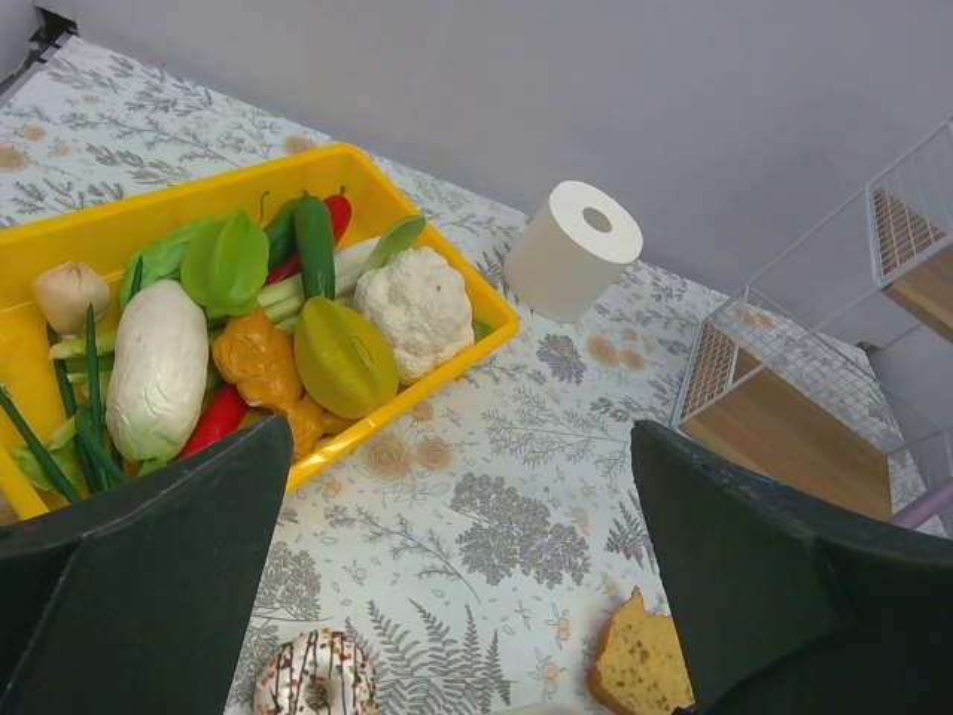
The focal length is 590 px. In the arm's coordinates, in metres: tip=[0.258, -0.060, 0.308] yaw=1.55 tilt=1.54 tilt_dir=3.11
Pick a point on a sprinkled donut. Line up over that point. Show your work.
Sprinkled donut: pixel (319, 674)
Spot straight below the gripper: (261, 652)
Offset right in the image ≈ 0.032 m
Offset up in the image ≈ -0.012 m
Image right, in the arm's axes = (cos(yaw), sin(yaw)) = (cos(1.55), sin(1.55)) = (0.021, 1.000)
Image up, in the arm's axes = (-sin(yaw), cos(yaw)) = (-1.000, 0.021)
Move = offset right × image right + offset up × image up = 0.032 × (0.021, 1.000) + (-0.012) × (-1.000, 0.021) = (0.013, 0.032) m
Goal = tip + move = (0.258, -0.060) + (0.013, 0.032) = (0.271, -0.028) m
Length of the move = √(0.013² + 0.032²) = 0.035 m
Already lined up (within 0.02 m)? 0.035 ≥ 0.02, so no
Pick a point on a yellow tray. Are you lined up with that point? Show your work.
Yellow tray: pixel (104, 234)
Spot straight below the gripper: (261, 652)
Offset right in the image ≈ -0.172 m
Offset up in the image ≈ 0.245 m
Image right, in the arm's axes = (cos(yaw), sin(yaw)) = (cos(1.55), sin(1.55)) = (0.021, 1.000)
Image up, in the arm's axes = (-sin(yaw), cos(yaw)) = (-1.000, 0.021)
Move = offset right × image right + offset up × image up = -0.172 × (0.021, 1.000) + 0.245 × (-1.000, 0.021) = (-0.249, -0.167) m
Goal = tip + move = (0.258, -0.060) + (-0.249, -0.167) = (0.009, -0.227) m
Length of the move = √((-0.249)² + (-0.167)²) = 0.300 m
Lined up (within 0.02 m)? 0.300 ≥ 0.02, so no
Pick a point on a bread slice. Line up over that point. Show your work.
Bread slice: pixel (636, 674)
Spot straight below the gripper: (261, 652)
Offset right in the image ≈ 0.262 m
Offset up in the image ≈ 0.006 m (measured parallel to the ground, though from here the point appears below the landing spot)
Image right, in the arm's axes = (cos(yaw), sin(yaw)) = (cos(1.55), sin(1.55)) = (0.021, 1.000)
Image up, in the arm's axes = (-sin(yaw), cos(yaw)) = (-1.000, 0.021)
Move = offset right × image right + offset up × image up = 0.262 × (0.021, 1.000) + 0.006 × (-1.000, 0.021) = (0.000, 0.262) m
Goal = tip + move = (0.258, -0.060) + (0.000, 0.262) = (0.258, 0.202) m
Length of the move = √(0.000² + 0.262²) = 0.262 m
Already lined up (within 0.02 m)? 0.262 ≥ 0.02, so no
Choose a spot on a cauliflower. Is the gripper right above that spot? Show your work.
Cauliflower: pixel (414, 301)
Spot straight below the gripper: (261, 652)
Offset right in the image ≈ 0.048 m
Offset up in the image ≈ 0.234 m
Image right, in the arm's axes = (cos(yaw), sin(yaw)) = (cos(1.55), sin(1.55)) = (0.021, 1.000)
Image up, in the arm's axes = (-sin(yaw), cos(yaw)) = (-1.000, 0.021)
Move = offset right × image right + offset up × image up = 0.048 × (0.021, 1.000) + 0.234 × (-1.000, 0.021) = (-0.233, 0.053) m
Goal = tip + move = (0.258, -0.060) + (-0.233, 0.053) = (0.025, -0.007) m
Length of the move = √((-0.233)² + 0.053²) = 0.239 m
Lined up (within 0.02 m)? 0.239 ≥ 0.02, so no
